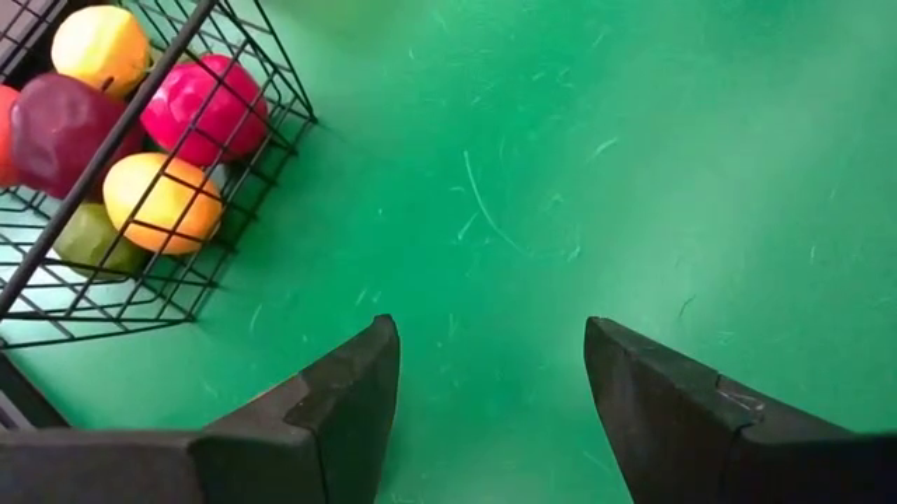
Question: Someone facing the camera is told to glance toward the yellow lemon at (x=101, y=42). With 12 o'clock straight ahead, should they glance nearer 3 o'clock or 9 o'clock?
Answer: 3 o'clock

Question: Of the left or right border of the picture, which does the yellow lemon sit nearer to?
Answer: left

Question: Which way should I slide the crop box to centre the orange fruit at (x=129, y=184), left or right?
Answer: left

